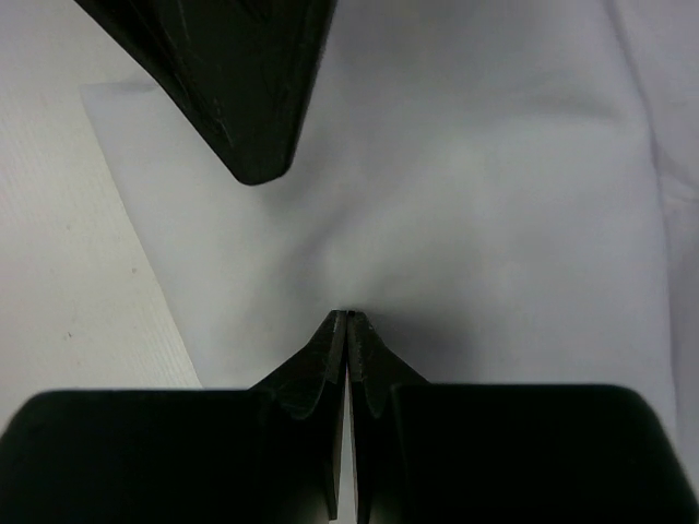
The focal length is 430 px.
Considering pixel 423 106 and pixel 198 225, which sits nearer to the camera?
pixel 423 106

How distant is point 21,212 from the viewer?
0.19 metres

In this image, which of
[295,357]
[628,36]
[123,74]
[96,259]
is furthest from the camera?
[96,259]

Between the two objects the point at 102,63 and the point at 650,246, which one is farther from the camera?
the point at 102,63

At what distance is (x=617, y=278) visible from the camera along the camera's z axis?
140 millimetres

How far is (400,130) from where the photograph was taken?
0.486ft

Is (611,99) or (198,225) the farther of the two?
(198,225)

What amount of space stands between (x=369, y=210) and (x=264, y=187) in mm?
40

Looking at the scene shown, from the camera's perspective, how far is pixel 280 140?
0.278ft

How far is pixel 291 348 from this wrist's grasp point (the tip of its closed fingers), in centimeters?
3.6

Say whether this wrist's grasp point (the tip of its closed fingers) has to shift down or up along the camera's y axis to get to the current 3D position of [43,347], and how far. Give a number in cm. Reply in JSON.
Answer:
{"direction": "down", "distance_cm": 2.3}

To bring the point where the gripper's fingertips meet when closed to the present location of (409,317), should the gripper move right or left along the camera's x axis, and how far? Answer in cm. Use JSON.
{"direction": "right", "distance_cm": 2.3}

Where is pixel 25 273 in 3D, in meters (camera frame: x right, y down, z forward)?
(-0.151, 0.006, 0.201)

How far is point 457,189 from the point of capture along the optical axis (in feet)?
0.48

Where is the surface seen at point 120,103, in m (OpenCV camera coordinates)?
(-0.089, -0.062, 0.168)

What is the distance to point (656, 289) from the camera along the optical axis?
5.46 inches

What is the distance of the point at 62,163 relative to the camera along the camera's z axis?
0.18 metres

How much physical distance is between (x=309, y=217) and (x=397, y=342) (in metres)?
0.06

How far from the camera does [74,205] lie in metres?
0.19

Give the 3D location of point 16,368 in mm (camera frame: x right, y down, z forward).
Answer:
(-169, 56, 218)

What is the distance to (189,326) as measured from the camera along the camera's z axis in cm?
18.4

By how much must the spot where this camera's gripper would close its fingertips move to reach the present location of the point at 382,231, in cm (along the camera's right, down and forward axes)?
(1.3, -3.1, 0.5)

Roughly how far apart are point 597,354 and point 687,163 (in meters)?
0.07

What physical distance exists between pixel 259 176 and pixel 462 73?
0.286 ft

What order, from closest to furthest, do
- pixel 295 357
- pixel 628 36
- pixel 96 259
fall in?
pixel 295 357, pixel 628 36, pixel 96 259

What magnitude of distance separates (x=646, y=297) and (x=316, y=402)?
0.407 feet

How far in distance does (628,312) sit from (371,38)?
0.411 feet
